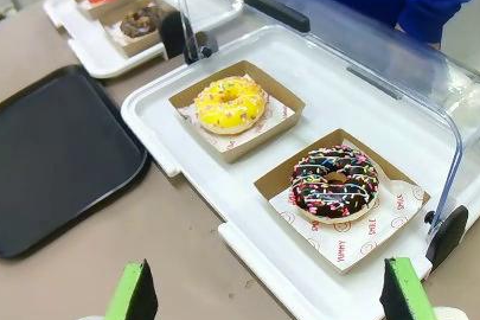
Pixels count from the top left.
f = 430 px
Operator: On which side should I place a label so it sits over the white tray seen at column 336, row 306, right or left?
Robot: right
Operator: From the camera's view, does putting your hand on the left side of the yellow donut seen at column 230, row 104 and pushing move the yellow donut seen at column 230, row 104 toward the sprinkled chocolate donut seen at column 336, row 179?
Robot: yes
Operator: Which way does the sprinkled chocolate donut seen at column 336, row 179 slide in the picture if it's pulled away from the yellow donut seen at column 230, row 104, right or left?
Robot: right
